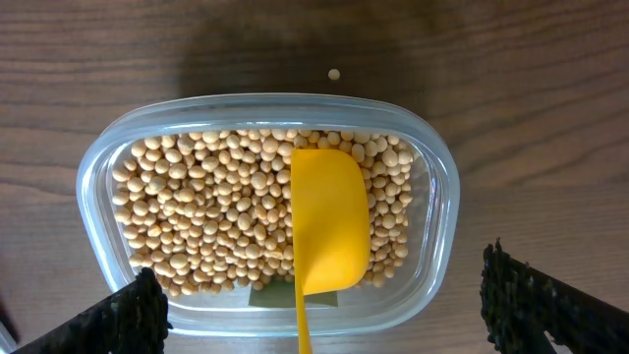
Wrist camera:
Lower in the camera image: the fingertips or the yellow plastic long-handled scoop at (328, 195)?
The fingertips.

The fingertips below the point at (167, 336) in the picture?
No.

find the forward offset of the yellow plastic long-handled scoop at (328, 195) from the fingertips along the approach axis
5 cm.

